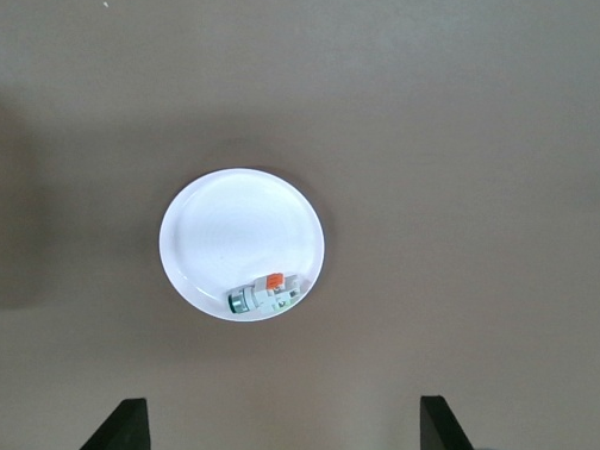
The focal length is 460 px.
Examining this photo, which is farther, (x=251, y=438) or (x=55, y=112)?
(x=251, y=438)

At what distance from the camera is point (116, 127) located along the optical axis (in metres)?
0.495

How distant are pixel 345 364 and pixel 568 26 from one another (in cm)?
45.7

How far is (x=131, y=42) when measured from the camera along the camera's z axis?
468mm

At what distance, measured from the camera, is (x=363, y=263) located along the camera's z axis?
1.786 ft

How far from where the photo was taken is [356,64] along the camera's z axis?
1.557ft

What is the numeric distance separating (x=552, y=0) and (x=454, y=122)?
0.488ft

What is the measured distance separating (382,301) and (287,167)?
0.202 meters

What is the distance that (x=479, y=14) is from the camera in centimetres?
45.9

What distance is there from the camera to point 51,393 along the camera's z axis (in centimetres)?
59.9

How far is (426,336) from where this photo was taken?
576 mm

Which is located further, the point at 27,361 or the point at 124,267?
the point at 27,361

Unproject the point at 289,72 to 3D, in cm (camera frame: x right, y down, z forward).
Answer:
(-1.0, -15.7, 47.7)

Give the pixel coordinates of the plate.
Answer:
(230, 230)

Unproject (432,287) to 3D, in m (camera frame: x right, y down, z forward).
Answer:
(0.162, 0.076, 0.554)

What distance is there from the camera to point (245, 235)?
1.740 feet

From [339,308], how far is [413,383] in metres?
0.151

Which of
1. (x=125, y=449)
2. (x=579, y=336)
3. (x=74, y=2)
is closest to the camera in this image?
(x=125, y=449)
